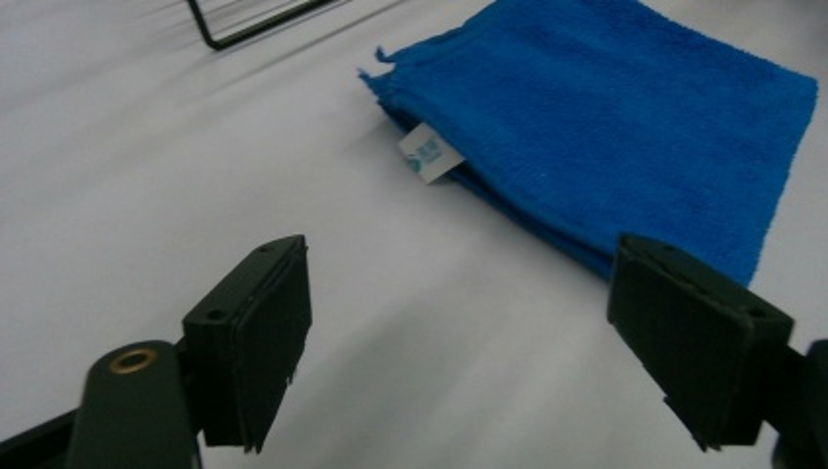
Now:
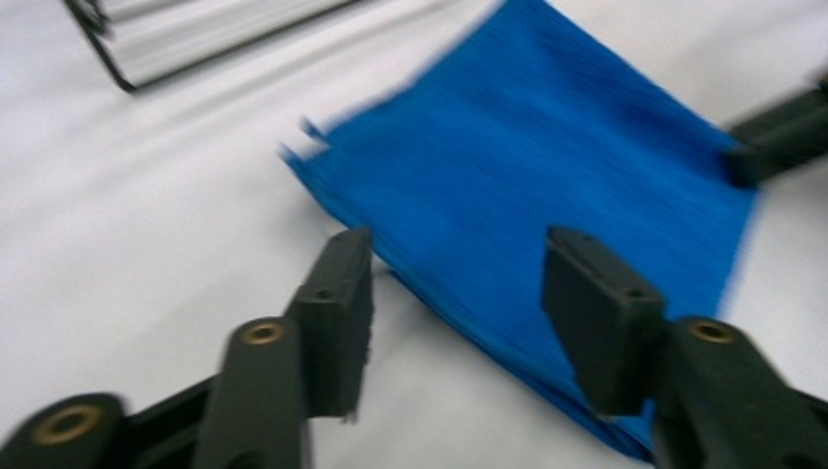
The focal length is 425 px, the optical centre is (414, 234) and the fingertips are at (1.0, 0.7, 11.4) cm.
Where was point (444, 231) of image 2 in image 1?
[507, 139]
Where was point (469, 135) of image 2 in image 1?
[527, 63]
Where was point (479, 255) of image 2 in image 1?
[542, 160]
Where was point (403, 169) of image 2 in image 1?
[467, 90]
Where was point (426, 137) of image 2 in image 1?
[488, 65]
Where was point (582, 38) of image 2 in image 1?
out of view
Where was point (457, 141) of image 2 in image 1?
[517, 68]
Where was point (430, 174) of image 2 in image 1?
[492, 95]
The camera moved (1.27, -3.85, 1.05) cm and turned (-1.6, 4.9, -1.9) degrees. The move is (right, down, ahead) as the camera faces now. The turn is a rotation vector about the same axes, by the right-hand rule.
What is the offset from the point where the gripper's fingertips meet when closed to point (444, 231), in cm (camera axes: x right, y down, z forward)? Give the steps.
In image 1: (507, 139)
Lens distortion: small
Without the rotation = (507, 139) rotated by (1.6, -4.9, 1.9) degrees = (473, 131)
Shift in y = 131 - 231 = -100 px
Pixels from centre = 131 - 234 = -103 px
Depth = (focal length * move down - pixels from centre * move ahead) / shift = (425 * (-3.85) - (-103) * 1.05) / (-100) = (-1636.25 - (-108.15)) / (-100) = -1528.1 / (-100) = 15.3 cm
Right of the camera = (x - centre x) * depth / focal length = (444 - 414) * 15.3 / 425 = 1.1 cm
Down from the camera = (y - centre y) * depth / focal length = (231 - 234) * 15.3 / 425 = -0.1 cm
From the fingertips = (right, down, depth) - fingertips = (1.1, -0.1, 15.3) - (1.0, 0.7, 11.4) = (0.1, -0.8, 3.9) cm
Would closing now pinch that exact spot? no
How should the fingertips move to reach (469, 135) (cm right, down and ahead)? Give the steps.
In image 1: (527, 63)
Lens distortion: small
Without the rotation = (527, 63) rotated by (1.6, -4.9, 1.9) degrees = (496, 56)
Shift in y = 56 - 135 = -79 px
Pixels from centre = 56 - 234 = -178 px
Depth = (focal length * move down - pixels from centre * move ahead) / shift = (425 * (-3.85) - (-178) * 1.05) / (-79) = (-1636.25 - (-186.9)) / (-79) = -1449.35 / (-79) = 18.3 cm
Right of the camera = (x - centre x) * depth / focal length = (469 - 414) * 18.3 / 425 = 2.4 cm
Down from the camera = (y - centre y) * depth / focal length = (135 - 234) * 18.3 / 425 = -4.3 cm
From the fingertips = (right, down, depth) - fingertips = (2.4, -4.3, 18.3) - (1.0, 0.7, 11.4) = (1.4, -5.0, 6.9) cm
Would closing now pinch that exact spot? no
